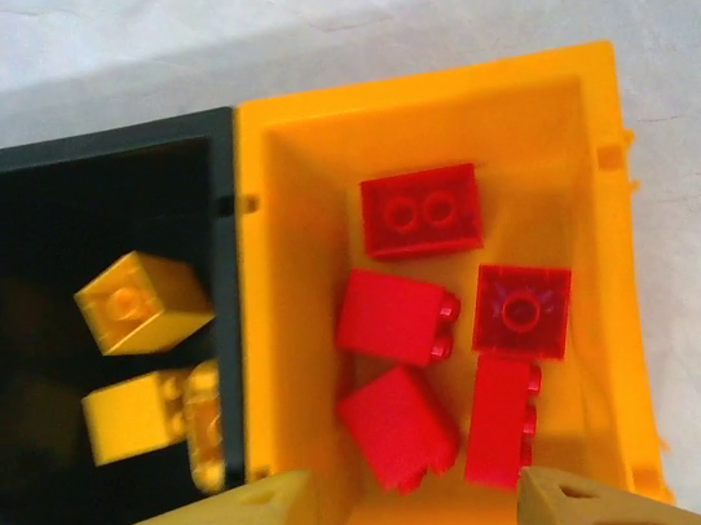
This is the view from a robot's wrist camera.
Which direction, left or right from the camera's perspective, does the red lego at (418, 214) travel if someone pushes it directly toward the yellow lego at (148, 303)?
left
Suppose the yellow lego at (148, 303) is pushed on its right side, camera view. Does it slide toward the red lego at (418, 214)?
no
